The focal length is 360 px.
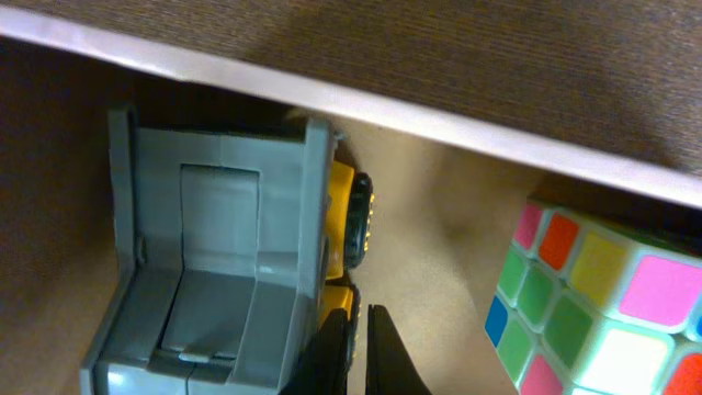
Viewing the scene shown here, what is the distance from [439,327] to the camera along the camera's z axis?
150 millimetres

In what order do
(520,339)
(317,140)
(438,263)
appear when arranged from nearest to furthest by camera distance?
1. (317,140)
2. (520,339)
3. (438,263)

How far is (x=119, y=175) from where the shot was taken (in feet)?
0.312

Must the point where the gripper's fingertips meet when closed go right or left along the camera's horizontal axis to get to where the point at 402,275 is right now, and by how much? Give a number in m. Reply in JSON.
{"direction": "right", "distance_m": 0.022}

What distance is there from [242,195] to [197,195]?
0.042 feet

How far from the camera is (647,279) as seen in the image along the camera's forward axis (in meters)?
0.080

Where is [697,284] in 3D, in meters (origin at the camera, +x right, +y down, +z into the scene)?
(0.079, 0.020, 0.080)

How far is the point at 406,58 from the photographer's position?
0.129 meters

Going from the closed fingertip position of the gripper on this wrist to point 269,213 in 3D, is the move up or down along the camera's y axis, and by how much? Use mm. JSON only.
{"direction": "up", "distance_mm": 30}

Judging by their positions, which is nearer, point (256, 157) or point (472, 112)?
point (256, 157)

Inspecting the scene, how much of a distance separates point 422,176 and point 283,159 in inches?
2.47

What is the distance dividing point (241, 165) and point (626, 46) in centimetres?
13.5

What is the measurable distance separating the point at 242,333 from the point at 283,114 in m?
0.080

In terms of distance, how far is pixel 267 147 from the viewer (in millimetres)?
93

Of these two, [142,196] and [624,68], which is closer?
[142,196]

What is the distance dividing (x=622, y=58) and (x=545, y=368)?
0.107 metres

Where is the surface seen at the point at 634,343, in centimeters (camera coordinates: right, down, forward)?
(6.9, 3.5, 8.4)

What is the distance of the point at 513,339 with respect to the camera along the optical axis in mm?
119

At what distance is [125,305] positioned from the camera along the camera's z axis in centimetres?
9.7

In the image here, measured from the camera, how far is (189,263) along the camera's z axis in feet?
0.338

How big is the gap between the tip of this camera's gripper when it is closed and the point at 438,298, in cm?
6.5

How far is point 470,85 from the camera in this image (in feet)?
0.423

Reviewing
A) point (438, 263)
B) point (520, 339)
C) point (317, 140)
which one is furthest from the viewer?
point (438, 263)

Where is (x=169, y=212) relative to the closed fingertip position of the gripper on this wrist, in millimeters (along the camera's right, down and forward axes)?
(-50, -30, 5)

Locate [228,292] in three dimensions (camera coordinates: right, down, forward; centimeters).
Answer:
(-3.3, 2.7, 10.0)

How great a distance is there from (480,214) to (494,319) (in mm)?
41

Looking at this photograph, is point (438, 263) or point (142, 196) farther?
point (438, 263)
